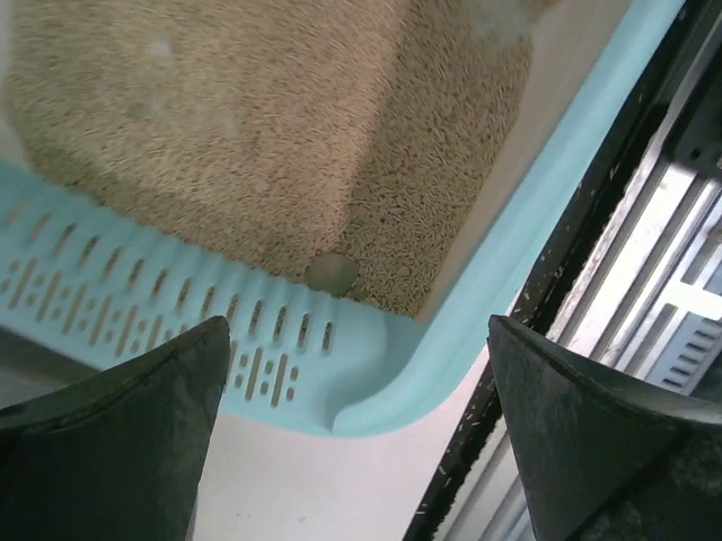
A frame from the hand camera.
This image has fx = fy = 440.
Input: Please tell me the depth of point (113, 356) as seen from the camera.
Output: about 23.3 cm
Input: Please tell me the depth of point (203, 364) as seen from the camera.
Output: about 12.5 cm
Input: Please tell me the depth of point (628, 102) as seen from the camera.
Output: about 29.5 cm
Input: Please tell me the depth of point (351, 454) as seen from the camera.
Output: about 37.4 cm
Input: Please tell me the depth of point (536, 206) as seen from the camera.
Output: about 17.6 cm
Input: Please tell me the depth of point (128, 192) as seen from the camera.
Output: about 29.8 cm
